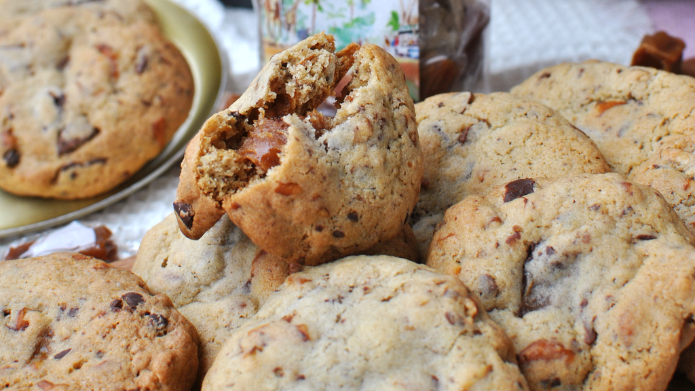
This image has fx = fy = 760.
Of the two, the broken cookie @ (308, 157) and the caramel piece @ (660, 52), which is closest to the camera? -> The broken cookie
What's the extra depth of the cookie @ (222, 276) beyond the caramel chunk @ (265, 143)? -> Around 3.2 centimeters
Find the real distance, not the image one, between the caramel piece @ (660, 52) and the broken cookie @ (308, 157). -> Around 20.8 centimeters
Judging from the image, how far is the cookie @ (222, 276) from the caramel chunk @ (265, 143)? -> Around 5.1 centimeters
